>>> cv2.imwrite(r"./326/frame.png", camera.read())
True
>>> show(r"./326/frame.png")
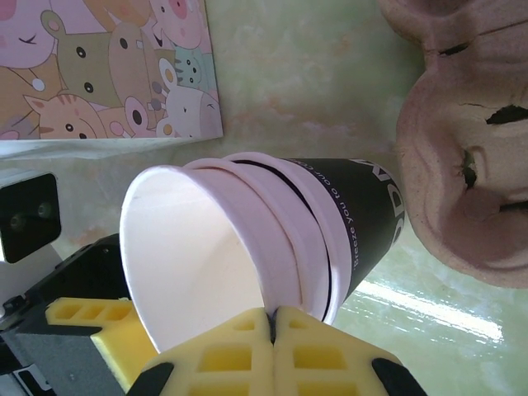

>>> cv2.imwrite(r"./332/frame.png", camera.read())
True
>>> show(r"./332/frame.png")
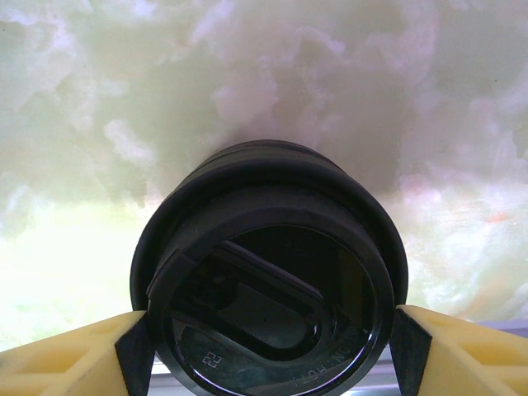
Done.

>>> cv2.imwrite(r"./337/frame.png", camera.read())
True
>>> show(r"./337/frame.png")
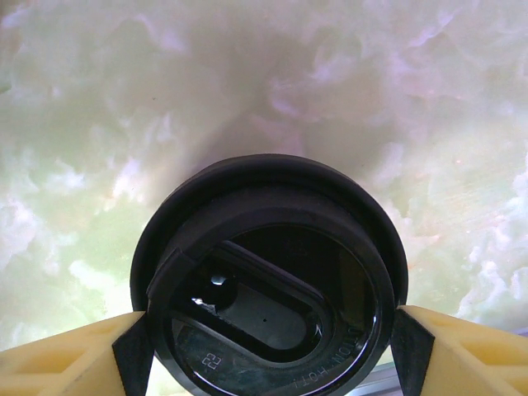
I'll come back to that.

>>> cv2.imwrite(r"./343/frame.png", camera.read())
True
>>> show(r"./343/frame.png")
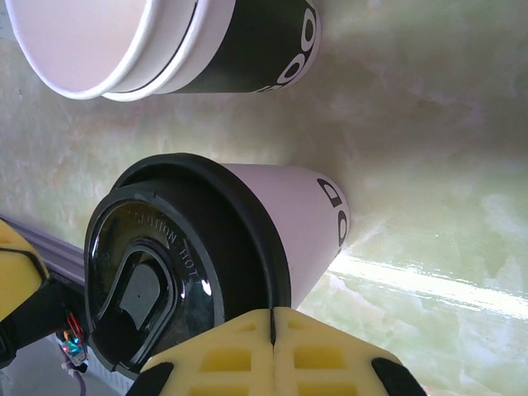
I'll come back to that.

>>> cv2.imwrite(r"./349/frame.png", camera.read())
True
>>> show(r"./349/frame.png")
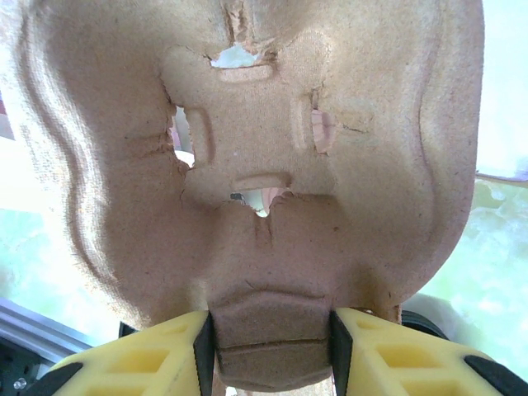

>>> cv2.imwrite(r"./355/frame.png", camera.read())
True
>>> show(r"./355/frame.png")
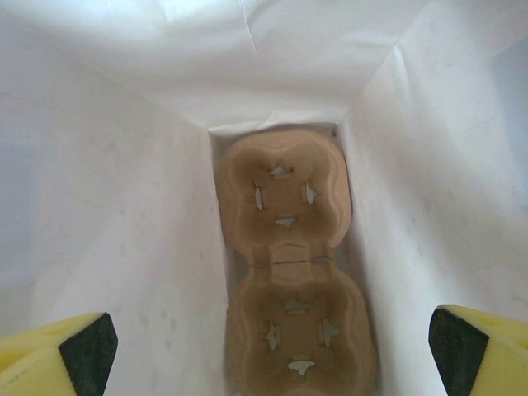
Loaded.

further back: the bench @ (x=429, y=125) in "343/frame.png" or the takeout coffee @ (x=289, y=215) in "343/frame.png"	the bench
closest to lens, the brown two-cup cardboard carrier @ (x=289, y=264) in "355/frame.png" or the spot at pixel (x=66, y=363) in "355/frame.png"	the spot at pixel (x=66, y=363) in "355/frame.png"
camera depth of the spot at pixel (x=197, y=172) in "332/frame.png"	10.1 cm
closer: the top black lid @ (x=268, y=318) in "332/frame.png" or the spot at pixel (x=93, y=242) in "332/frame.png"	the top black lid @ (x=268, y=318) in "332/frame.png"
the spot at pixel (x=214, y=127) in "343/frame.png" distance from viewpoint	23.8 cm
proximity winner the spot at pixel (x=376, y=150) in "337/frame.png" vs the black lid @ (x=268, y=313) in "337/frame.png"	the black lid @ (x=268, y=313) in "337/frame.png"
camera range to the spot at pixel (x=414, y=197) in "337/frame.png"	17.3 cm
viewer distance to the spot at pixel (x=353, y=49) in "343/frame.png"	17.6 cm
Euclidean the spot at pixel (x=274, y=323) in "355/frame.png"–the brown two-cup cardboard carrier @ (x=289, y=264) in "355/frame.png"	5.3 cm
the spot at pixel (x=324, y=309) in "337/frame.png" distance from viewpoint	8.8 cm
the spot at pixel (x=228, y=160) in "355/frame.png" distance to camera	26.4 cm
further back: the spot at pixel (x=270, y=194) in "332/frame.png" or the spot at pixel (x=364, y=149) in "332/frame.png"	the spot at pixel (x=364, y=149) in "332/frame.png"
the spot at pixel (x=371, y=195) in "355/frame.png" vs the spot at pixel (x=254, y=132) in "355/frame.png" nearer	the spot at pixel (x=371, y=195) in "355/frame.png"
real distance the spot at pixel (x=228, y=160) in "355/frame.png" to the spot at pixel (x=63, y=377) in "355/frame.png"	20.5 cm
